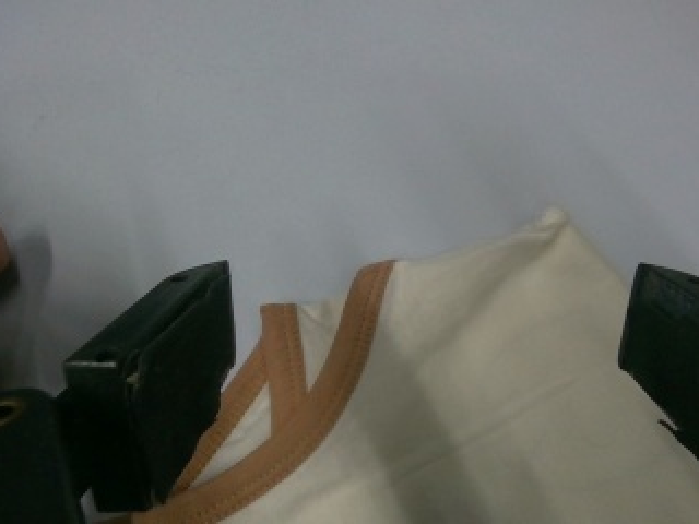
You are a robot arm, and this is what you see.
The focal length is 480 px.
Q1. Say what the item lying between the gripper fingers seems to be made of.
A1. It seems to be made of soft, thin fabric, possibly cotton.

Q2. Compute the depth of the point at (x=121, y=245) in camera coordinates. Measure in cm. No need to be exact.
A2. approx. 19 cm

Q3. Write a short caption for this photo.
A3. A cream garment with brown trim lies on a pale surface between dark gripper fingers.

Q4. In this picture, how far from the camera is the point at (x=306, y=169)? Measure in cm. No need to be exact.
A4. approx. 20 cm

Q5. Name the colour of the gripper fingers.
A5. Black or very dark green

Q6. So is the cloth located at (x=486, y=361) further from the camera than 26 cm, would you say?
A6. no

